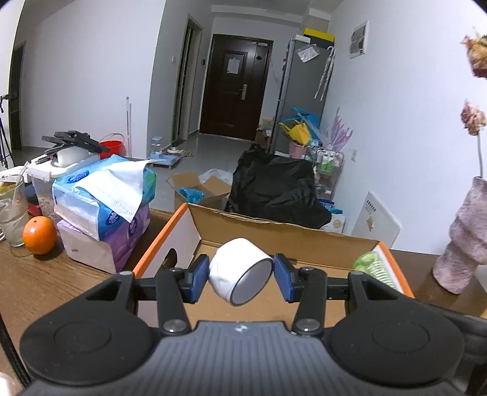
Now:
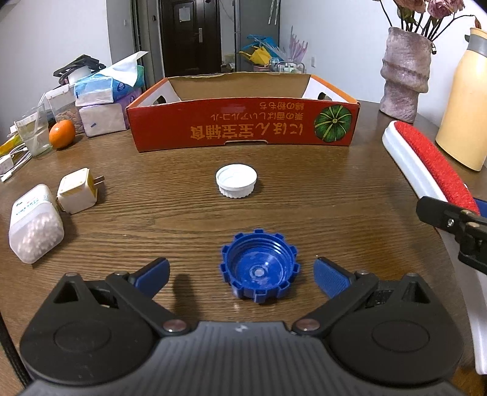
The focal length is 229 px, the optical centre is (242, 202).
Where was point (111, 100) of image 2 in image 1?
[96, 238]
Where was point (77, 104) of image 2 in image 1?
[55, 210]
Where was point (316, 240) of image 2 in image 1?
out of view
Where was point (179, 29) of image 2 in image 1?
[224, 79]
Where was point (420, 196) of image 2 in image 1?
out of view
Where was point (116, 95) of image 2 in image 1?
[103, 231]
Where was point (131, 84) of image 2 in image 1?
[130, 217]
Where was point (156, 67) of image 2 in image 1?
[194, 113]
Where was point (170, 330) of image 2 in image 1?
on the gripper
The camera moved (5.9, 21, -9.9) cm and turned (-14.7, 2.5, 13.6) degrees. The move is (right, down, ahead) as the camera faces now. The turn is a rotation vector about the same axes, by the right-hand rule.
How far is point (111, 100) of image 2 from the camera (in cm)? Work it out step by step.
Same point in image 1: (96, 238)
Lens distortion: too large to triangulate
Estimated depth ≈ 33.4 cm
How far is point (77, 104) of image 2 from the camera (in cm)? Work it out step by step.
Same point in image 1: (55, 210)
Lens distortion: too large to triangulate
Estimated depth ≈ 33.3 cm
